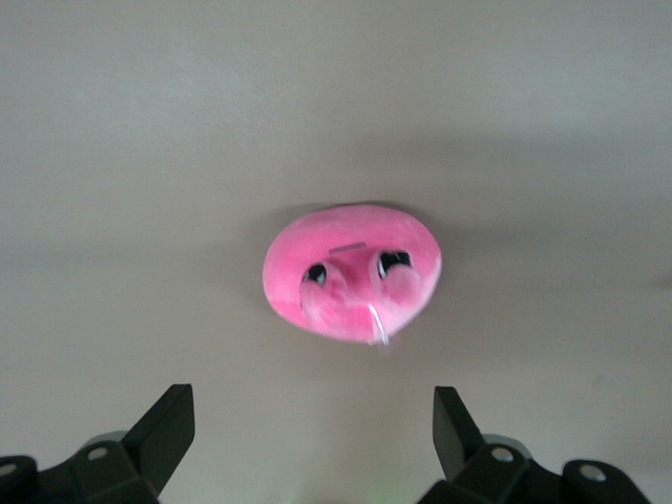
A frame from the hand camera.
The pink toy located at (351, 272) is located 20.3 centimetres from the end effector's fingertips.
